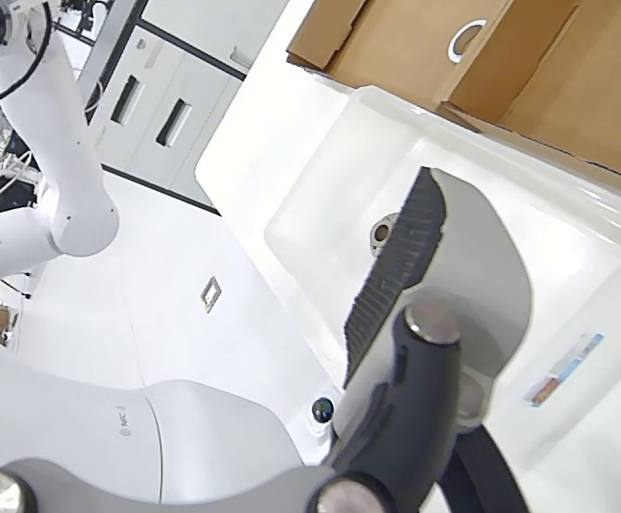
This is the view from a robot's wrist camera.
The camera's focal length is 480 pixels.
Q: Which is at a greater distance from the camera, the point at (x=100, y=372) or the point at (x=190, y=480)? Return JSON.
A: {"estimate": "point at (x=100, y=372)"}
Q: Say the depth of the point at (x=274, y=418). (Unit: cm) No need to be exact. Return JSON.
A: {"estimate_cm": 65}
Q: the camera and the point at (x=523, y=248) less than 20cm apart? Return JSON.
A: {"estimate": false}
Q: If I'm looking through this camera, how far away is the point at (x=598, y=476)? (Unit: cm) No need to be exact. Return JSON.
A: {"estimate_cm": 37}
